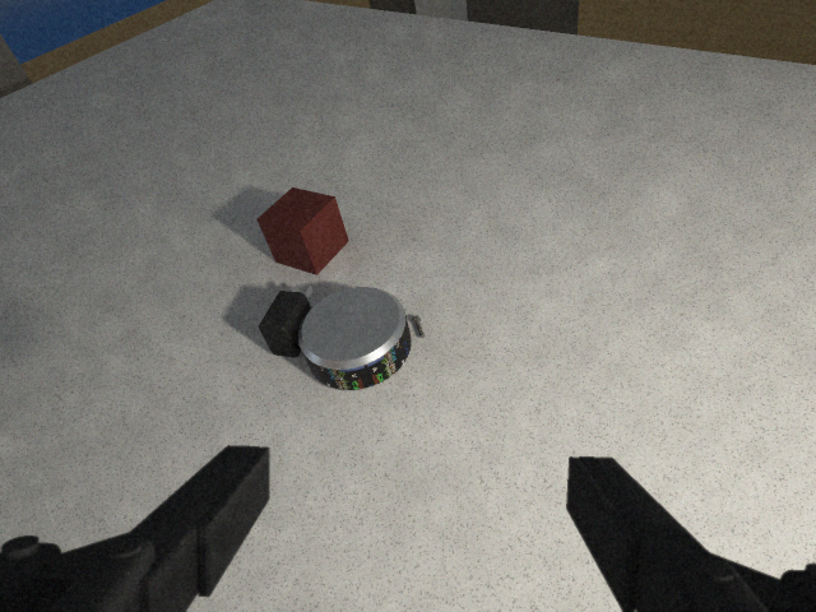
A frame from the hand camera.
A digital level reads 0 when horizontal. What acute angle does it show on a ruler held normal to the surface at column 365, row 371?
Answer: Approximately 1°
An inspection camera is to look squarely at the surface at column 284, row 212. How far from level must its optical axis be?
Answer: Approximately 90°
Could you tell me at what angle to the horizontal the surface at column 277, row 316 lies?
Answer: Approximately 1°
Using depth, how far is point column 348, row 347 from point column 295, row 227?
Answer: Approximately 14.5cm
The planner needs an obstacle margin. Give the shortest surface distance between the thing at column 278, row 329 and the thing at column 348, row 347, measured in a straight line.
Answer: Approximately 0.6cm
